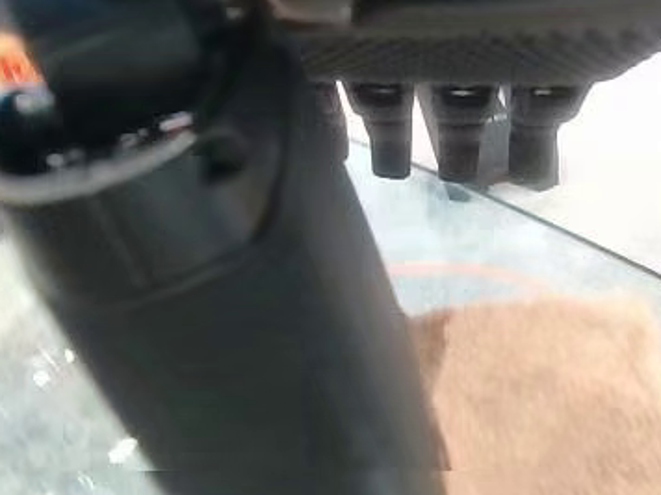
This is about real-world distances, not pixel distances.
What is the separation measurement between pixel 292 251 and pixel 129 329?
1.7cm

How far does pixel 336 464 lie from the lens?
6.9cm

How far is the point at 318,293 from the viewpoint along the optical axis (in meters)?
0.061

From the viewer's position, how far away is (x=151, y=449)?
66 millimetres

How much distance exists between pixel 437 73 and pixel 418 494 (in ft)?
0.192

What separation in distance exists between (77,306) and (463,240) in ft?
0.931

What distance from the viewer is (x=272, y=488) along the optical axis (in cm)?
6.9

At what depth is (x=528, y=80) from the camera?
7.7cm

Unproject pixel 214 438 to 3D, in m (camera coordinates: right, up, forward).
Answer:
(-0.012, -0.021, 0.064)

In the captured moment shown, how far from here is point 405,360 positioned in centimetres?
7.5

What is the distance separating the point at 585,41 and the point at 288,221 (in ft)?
0.132

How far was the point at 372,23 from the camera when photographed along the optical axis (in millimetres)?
59

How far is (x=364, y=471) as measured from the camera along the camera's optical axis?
71 millimetres

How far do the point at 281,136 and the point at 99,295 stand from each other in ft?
0.073

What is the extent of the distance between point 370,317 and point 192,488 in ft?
0.091

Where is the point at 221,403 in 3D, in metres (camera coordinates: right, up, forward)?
(-0.011, -0.016, 0.062)

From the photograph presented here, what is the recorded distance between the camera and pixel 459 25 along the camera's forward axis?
0.059 m

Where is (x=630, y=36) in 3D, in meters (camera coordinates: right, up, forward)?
(0.034, 0.024, 0.058)
